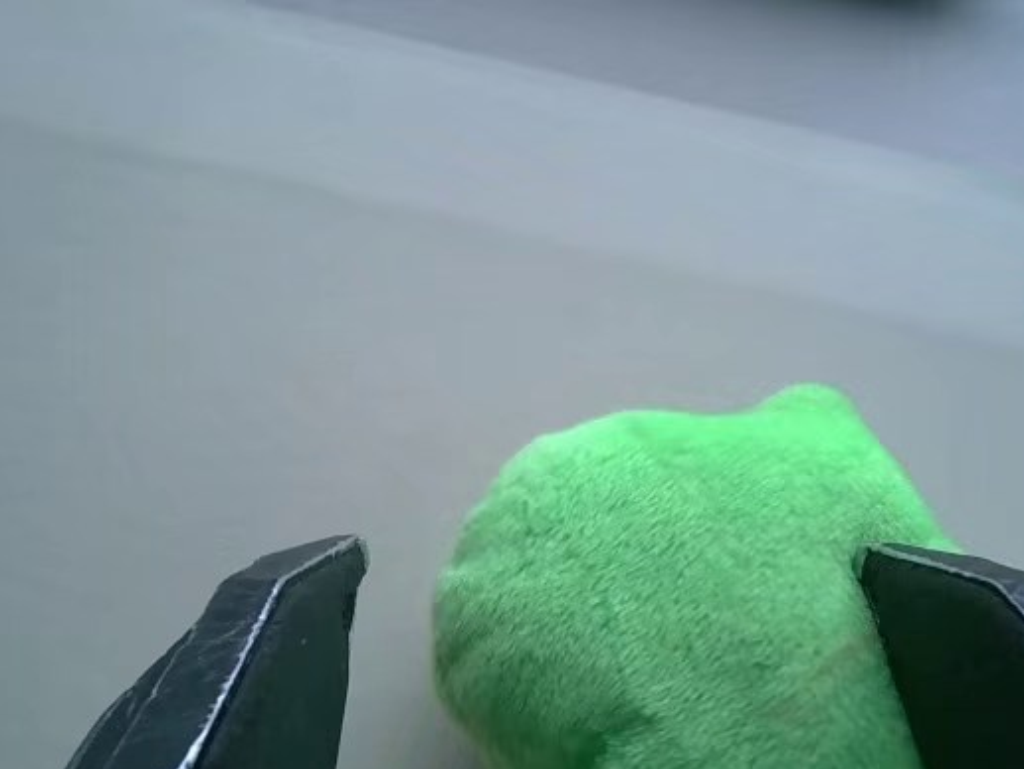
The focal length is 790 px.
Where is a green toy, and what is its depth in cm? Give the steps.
Location: (662, 668)
Endpoints: (458, 719), (884, 663)
Size in the image = √((884 − 458)² + (719 − 663)²) = 430 px
Actual size ≈ 5.3 cm
Distance from the camera = focal length × actual size ÷ size in the image = 790 × 5.3 ÷ 430 = 9.7 cm
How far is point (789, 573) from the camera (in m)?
0.098
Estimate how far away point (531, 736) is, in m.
0.091
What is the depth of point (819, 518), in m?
0.104
